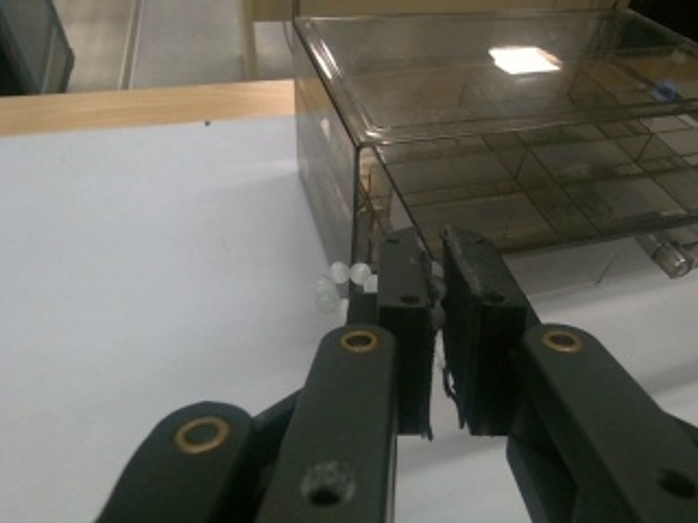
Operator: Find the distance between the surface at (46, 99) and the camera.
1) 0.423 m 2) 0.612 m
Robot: 1)
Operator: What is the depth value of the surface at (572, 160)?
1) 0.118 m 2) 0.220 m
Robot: 2)
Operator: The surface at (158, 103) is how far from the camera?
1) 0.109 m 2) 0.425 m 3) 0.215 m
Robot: 2)
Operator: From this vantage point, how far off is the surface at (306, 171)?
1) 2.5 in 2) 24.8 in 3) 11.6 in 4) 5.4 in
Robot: 3)
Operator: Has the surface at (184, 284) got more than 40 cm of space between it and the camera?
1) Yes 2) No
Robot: 2)
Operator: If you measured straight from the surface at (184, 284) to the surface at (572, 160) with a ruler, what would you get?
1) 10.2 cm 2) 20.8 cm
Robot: 2)
